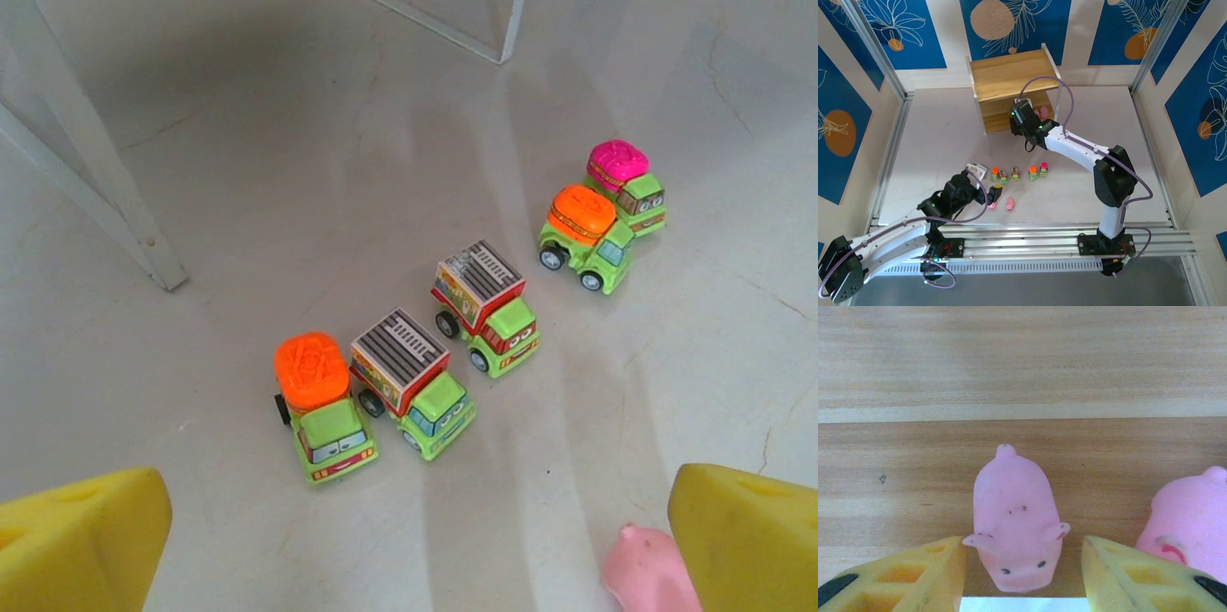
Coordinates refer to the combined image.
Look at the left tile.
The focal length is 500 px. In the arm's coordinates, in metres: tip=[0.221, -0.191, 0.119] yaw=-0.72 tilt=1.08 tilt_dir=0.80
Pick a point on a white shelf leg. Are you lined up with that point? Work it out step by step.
White shelf leg: pixel (96, 166)
Spot straight below the gripper: (394, 577)
Offset right in the picture ≈ -0.111 m
Offset up in the picture ≈ 0.117 m
Picture right, in the arm's axes = (cos(yaw), sin(yaw)) = (cos(-0.72), sin(-0.72)) = (0.752, -0.659)
Picture up, in the arm's axes = (-sin(yaw), cos(yaw)) = (0.659, 0.752)
Move = offset right × picture right + offset up × picture up = -0.111 × (0.752, -0.659) + 0.117 × (0.659, 0.752) = (-0.006, 0.161) m
Target = tip + move = (0.221, -0.191) + (-0.006, 0.161) = (0.215, -0.030) m
Length of the move = √((-0.006)² + 0.161²) = 0.161 m
Lined up (within 0.02 m)? 0.161 ≥ 0.02, so no
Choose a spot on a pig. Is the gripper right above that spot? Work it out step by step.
Pig: pixel (647, 571)
Spot straight below the gripper: (394, 577)
Offset right in the picture ≈ 0.081 m
Offset up in the picture ≈ -0.002 m
Picture right, in the arm's axes = (cos(yaw), sin(yaw)) = (cos(-0.72), sin(-0.72)) = (0.752, -0.659)
Picture up, in the arm's axes = (-sin(yaw), cos(yaw)) = (0.659, 0.752)
Move = offset right × picture right + offset up × picture up = 0.081 × (0.752, -0.659) + (-0.002) × (0.659, 0.752) = (0.060, -0.055) m
Target = tip + move = (0.221, -0.191) + (0.060, -0.055) = (0.281, -0.246) m
Length of the move = √(0.060² + (-0.055)²) = 0.081 m
Lined up (within 0.02 m)? 0.081 ≥ 0.02, so no
